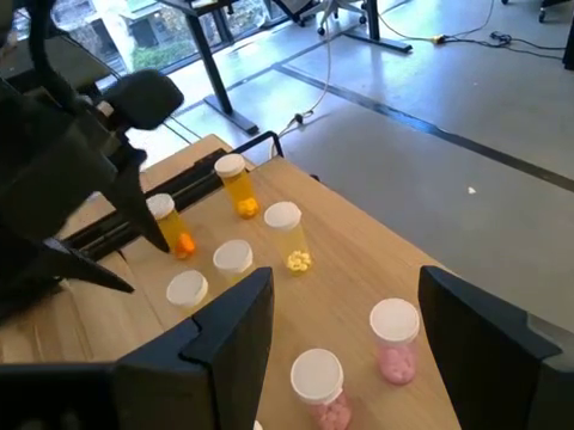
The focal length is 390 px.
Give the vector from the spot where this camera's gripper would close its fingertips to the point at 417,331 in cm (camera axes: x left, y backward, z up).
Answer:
(-4.9, -8.9, -4.2)

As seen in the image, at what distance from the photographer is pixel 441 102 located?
2256mm

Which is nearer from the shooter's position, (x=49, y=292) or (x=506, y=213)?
(x=49, y=292)

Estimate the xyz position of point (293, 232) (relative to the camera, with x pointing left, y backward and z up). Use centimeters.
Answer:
(-0.6, -28.7, -1.3)

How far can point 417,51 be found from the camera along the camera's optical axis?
2809mm

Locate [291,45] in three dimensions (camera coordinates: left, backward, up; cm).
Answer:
(-4.3, -340.9, 149.1)

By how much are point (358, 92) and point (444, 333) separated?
265.4cm

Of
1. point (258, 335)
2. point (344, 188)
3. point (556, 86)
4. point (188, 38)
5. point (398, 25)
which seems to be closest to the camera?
point (258, 335)

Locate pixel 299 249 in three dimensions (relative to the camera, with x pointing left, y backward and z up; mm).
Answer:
(-11, -308, -27)

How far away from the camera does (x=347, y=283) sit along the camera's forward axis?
0.302m

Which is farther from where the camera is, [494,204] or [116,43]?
[116,43]

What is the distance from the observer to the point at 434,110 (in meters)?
2.211

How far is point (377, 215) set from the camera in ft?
5.627

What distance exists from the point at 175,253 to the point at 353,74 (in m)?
2.682

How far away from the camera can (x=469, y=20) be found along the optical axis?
3011 mm

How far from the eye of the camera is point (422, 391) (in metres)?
0.231

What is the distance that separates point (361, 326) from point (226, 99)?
2.624 meters

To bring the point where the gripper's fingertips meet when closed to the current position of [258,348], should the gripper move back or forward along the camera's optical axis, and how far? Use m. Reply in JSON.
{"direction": "back", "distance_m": 0.021}

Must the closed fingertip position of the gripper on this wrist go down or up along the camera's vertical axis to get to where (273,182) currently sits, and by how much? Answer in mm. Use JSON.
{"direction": "up", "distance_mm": 54}

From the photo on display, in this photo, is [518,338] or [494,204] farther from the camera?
[494,204]

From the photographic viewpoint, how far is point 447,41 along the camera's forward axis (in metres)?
2.837

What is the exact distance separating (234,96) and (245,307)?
9.863ft

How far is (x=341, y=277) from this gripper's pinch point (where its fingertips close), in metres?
0.203

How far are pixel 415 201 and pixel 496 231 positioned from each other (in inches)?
14.55

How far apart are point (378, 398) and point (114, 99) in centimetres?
24.6

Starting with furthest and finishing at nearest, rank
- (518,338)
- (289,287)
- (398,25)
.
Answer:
1. (398,25)
2. (289,287)
3. (518,338)

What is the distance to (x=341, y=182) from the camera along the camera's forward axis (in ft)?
6.382
